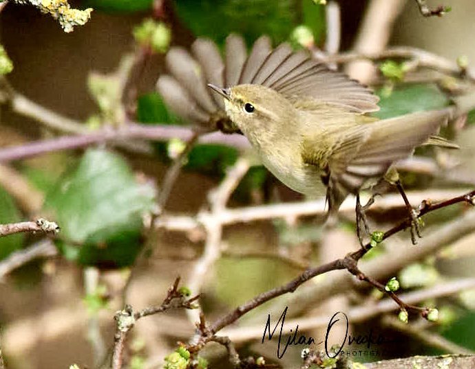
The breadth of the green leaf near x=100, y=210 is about 5 centimetres.
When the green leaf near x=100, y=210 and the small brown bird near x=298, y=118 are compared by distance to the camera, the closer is the small brown bird.
